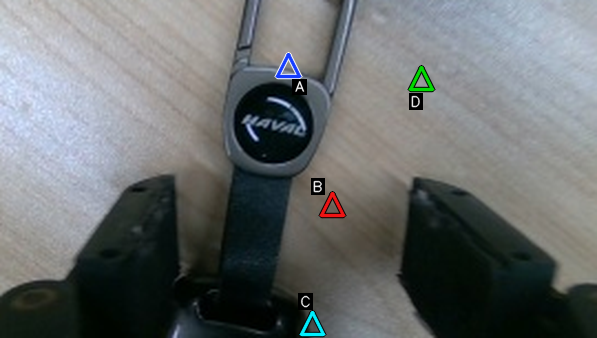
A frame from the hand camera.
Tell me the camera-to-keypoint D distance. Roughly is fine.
105 mm
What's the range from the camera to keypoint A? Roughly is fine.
102 mm
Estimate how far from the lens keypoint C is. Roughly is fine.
114 mm
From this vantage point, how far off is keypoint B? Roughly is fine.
109 mm
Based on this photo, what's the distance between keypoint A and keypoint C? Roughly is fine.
60 mm
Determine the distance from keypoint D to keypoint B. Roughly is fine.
33 mm
